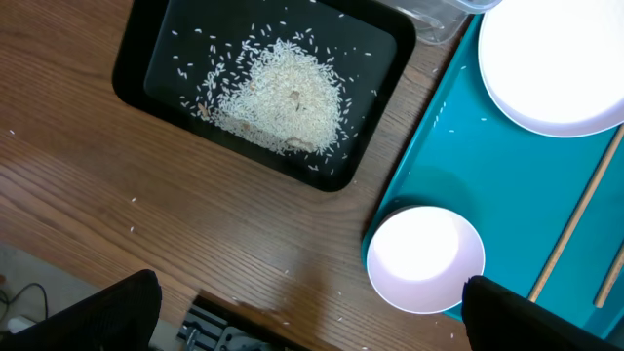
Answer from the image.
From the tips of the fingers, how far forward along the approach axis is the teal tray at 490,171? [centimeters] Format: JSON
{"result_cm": 24.4}
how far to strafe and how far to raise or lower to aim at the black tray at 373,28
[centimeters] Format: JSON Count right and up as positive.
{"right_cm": 6.3, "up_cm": 6.6}
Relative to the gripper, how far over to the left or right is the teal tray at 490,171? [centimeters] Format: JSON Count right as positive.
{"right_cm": 19.6}
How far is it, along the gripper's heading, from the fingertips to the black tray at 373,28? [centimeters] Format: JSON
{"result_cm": 29.1}
